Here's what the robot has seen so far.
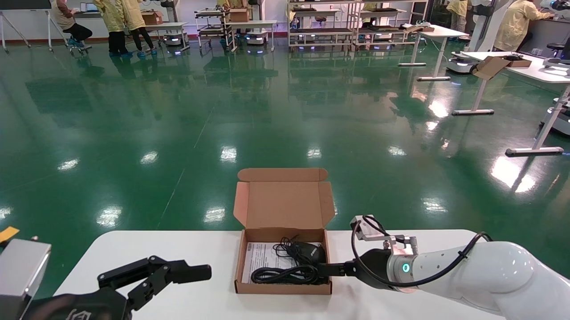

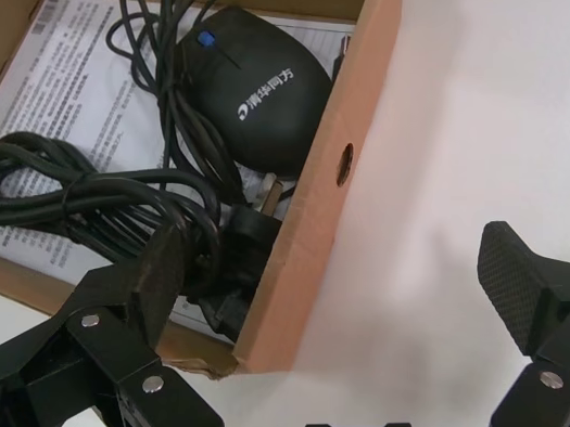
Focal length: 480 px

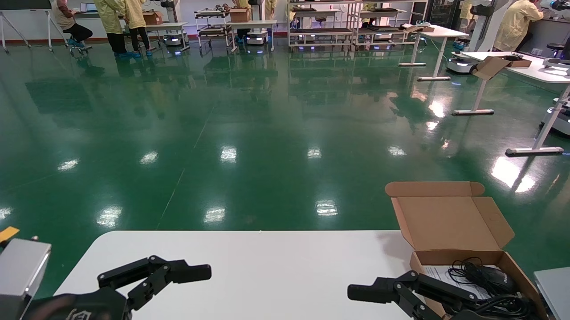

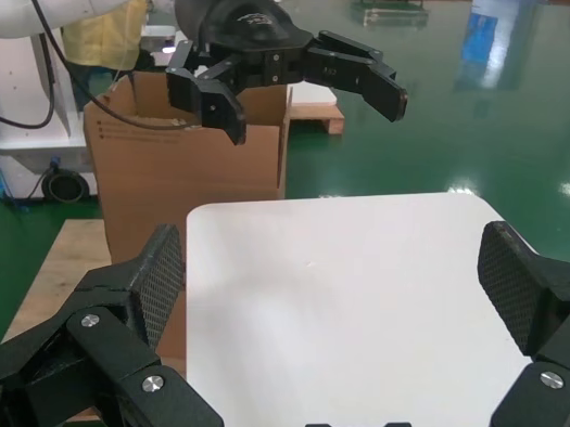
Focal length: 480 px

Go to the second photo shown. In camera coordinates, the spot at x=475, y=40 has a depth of 25 centimeters.
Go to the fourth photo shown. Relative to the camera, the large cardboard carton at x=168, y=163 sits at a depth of 97 centimeters.
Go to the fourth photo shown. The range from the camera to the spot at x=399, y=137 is 282 centimeters.
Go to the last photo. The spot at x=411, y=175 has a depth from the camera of 247 centimeters.
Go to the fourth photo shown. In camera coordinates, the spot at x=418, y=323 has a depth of 64 centimeters.
